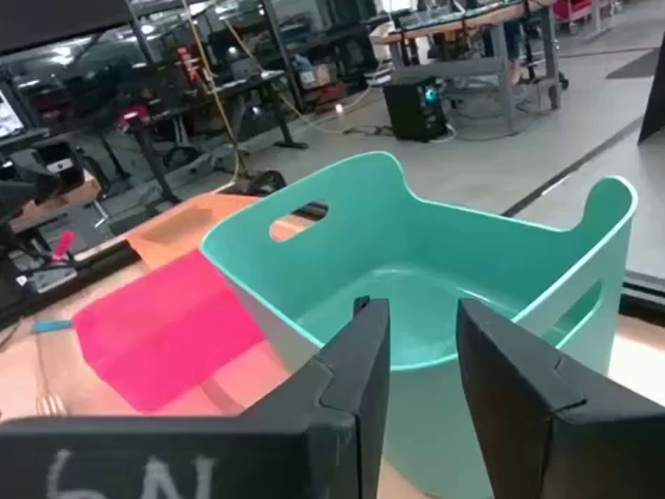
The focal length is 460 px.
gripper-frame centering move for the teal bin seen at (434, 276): 0.030m right / 0.113m down.
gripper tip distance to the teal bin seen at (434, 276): 0.296m.
